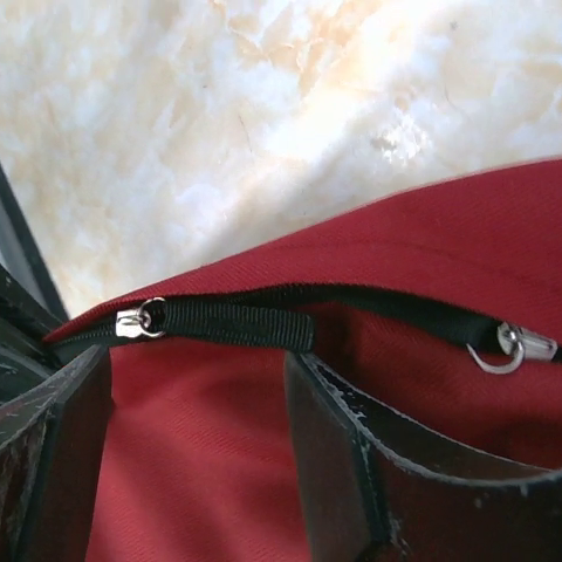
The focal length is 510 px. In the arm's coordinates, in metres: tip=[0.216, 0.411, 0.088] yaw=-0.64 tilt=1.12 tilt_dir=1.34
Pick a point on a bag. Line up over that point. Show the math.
Bag: pixel (330, 342)
Where the gripper would land: (221, 353)
Error right in the picture ≈ 0.035 m
Error up in the picture ≈ 0.003 m
Picture right, in the arm's axes = (cos(yaw), sin(yaw)) = (cos(-0.64), sin(-0.64)) = (0.802, -0.597)
Picture up, in the arm's axes = (-sin(yaw), cos(yaw)) = (0.597, 0.802)
Move = error right × picture right + error up × picture up = 0.035 × (0.802, -0.597) + 0.003 × (0.597, 0.802) = (0.030, -0.018) m
Goal = tip + move = (0.216, 0.411) + (0.030, -0.018) = (0.246, 0.393) m
Distance to move = √(0.030² + (-0.018)²) = 0.035 m
Lined up to begin with (within 0.02 m)? 0.035 ≥ 0.02, so no
